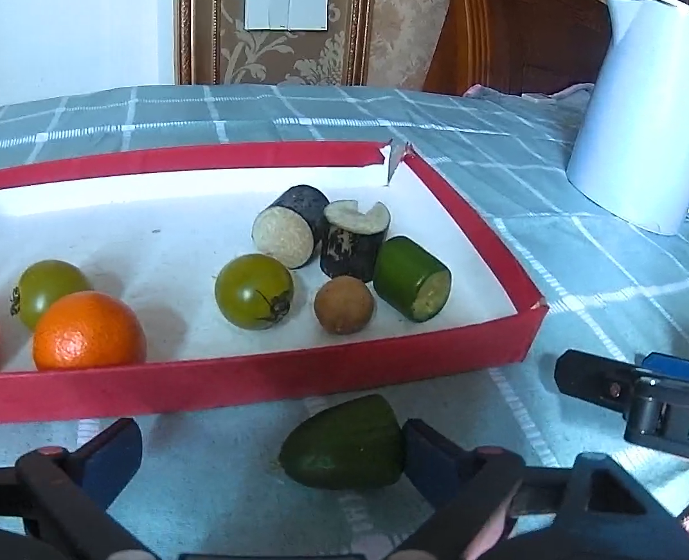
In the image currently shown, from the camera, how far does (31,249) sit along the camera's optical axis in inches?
9.26

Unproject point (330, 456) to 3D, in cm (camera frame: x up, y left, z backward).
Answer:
(-5.5, 0.3, -14.3)

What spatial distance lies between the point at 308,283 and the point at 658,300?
0.261 meters

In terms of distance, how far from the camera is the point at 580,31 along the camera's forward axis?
1289 mm

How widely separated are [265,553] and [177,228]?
0.647ft

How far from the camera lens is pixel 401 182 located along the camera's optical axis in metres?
0.340

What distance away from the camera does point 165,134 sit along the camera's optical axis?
40.7 centimetres

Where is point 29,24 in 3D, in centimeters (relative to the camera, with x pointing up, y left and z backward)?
(45.4, 51.3, -60.1)

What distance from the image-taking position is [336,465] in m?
0.142

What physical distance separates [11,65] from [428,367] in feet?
2.765

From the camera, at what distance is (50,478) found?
73 mm

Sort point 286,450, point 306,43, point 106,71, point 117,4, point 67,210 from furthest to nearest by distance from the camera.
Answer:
point 306,43, point 106,71, point 117,4, point 67,210, point 286,450

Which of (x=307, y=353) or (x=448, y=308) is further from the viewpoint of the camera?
(x=448, y=308)

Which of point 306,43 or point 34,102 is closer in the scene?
point 34,102

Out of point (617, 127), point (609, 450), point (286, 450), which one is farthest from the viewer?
point (617, 127)

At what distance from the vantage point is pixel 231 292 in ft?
0.645

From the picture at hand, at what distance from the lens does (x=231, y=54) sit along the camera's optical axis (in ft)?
2.538

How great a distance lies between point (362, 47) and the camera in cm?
93.0

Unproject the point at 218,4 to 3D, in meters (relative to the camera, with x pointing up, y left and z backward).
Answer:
(0.479, 0.197, -0.707)

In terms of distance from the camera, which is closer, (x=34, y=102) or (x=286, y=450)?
(x=286, y=450)

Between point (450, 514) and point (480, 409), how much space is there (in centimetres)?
13.0

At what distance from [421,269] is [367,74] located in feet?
3.038

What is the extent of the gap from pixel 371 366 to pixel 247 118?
365 mm
